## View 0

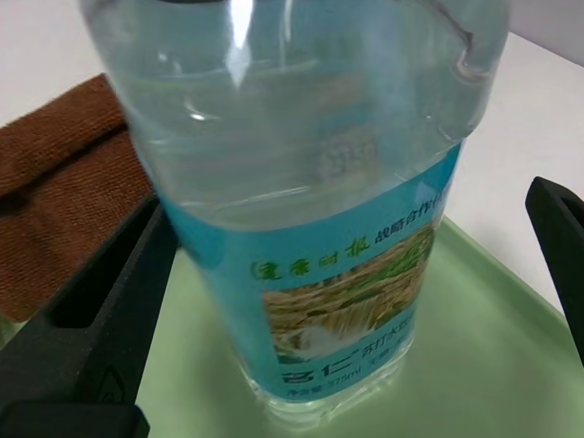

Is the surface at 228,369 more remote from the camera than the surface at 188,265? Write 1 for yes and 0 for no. 0
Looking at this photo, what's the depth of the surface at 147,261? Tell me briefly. 10.0 cm or so.
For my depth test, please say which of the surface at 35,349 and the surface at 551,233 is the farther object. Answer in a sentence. I think the surface at 551,233.
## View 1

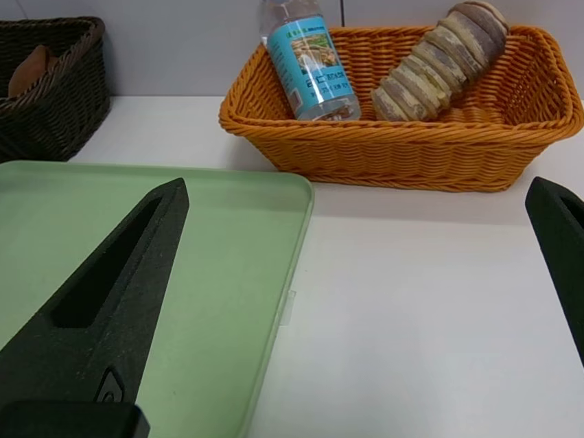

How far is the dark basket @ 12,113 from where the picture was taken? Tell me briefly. Roughly 43.2 cm from the viewpoint.
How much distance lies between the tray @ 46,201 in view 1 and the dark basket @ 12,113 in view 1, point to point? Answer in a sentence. That's roughly 9.3 cm.
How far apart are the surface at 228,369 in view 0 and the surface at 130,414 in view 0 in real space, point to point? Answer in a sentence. It comes to 10.6 cm.
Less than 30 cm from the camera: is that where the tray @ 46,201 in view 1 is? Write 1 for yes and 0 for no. 0
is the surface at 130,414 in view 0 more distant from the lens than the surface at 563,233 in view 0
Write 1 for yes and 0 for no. 0
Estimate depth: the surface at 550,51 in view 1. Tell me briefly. Somewhere near 38.4 cm.
